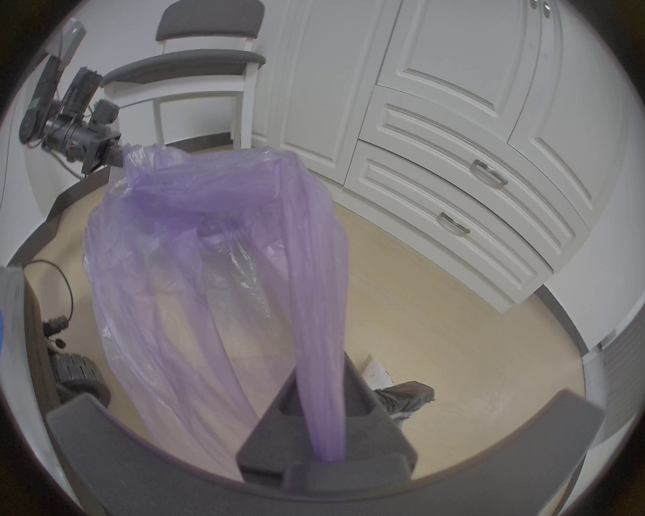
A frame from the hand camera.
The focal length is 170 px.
How far off is pixel <457, 195> from whoever took this picture? Answer in a sentence.
Answer:
In this image, the depth of pixel <457, 195> is roughly 40.9 cm.
Depth order question: does pixel <217, 125> come after pixel <471, 163> going away from the camera?
Answer:
yes
Tell which is farther away: pixel <377, 180> or pixel <353, 320>. Answer in a sentence.
Answer:
When pixel <377, 180> and pixel <353, 320> are compared by camera distance, the farther is pixel <377, 180>.
How far is pixel <346, 140> from where the picture was taken? Answer in a sentence.
Answer:
Pixel <346, 140> is at a depth of 51.9 cm.
